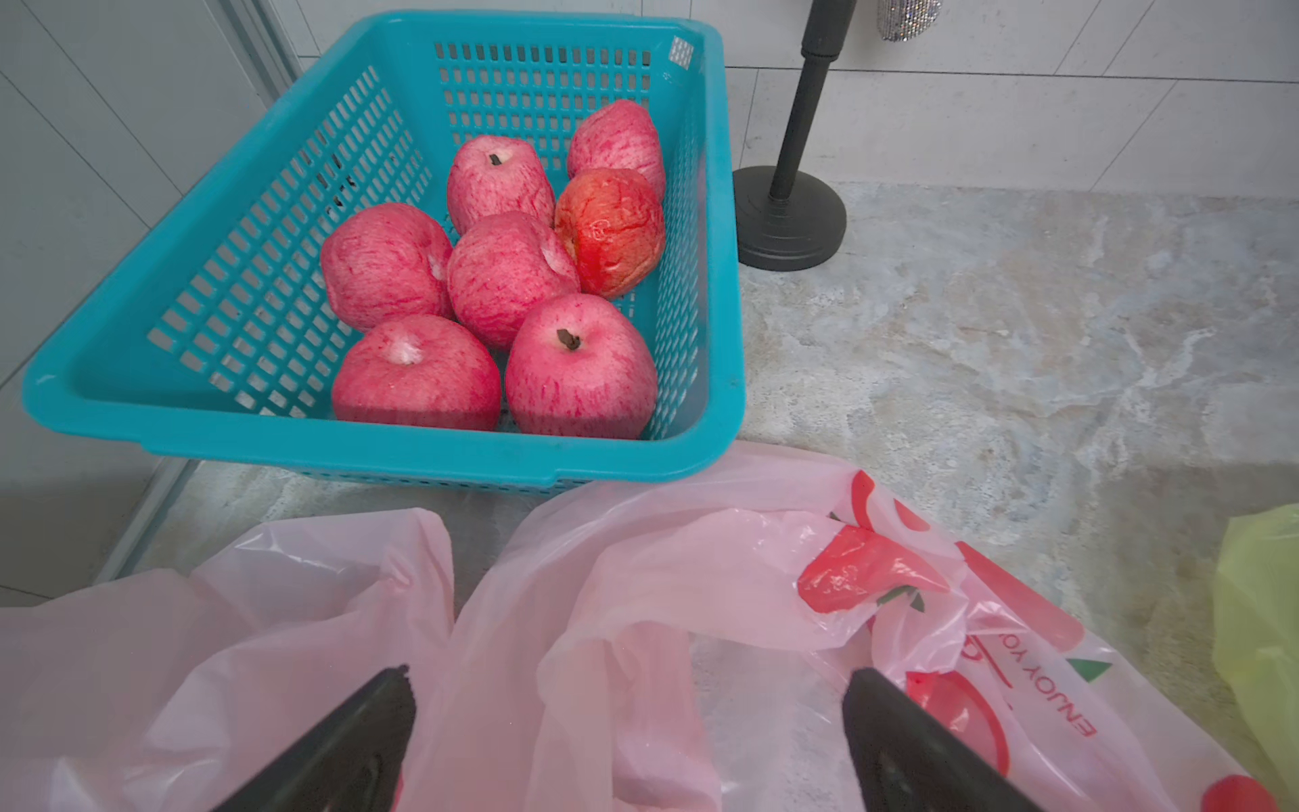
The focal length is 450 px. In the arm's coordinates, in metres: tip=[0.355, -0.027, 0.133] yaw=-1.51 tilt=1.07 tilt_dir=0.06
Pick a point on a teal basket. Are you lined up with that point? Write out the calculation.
Teal basket: pixel (211, 434)
Spot straight below the gripper: (631, 719)
Gap right in the image ≈ -0.139 m
Gap up in the image ≈ 0.071 m
Image right, in the arm's axes = (cos(yaw), sin(yaw)) = (cos(-1.51), sin(-1.51)) = (0.061, -0.998)
Image up, in the arm's axes = (-sin(yaw), cos(yaw)) = (0.998, 0.061)
Move = gap right · image right + gap up · image up = -0.139 · (0.061, -0.998) + 0.071 · (0.998, 0.061) = (0.062, 0.143) m
Goal = tip + move = (0.355, -0.027) + (0.062, 0.143) = (0.417, 0.116) m
Distance to move = √(0.062² + 0.143²) = 0.156 m
Lined up (within 0.02 m)? 0.156 ≥ 0.02, so no
